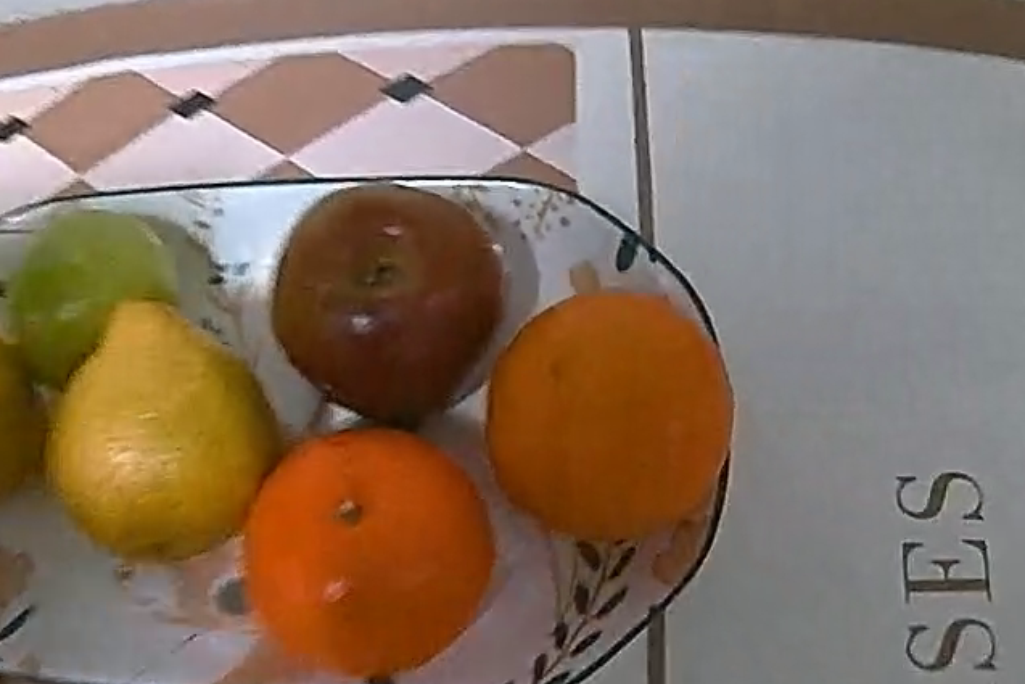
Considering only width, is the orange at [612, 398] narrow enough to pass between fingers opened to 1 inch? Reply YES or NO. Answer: NO
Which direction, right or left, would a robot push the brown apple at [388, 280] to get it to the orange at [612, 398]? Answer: right
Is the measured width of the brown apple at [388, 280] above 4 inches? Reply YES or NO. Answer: NO
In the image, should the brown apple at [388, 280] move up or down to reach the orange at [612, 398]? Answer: down
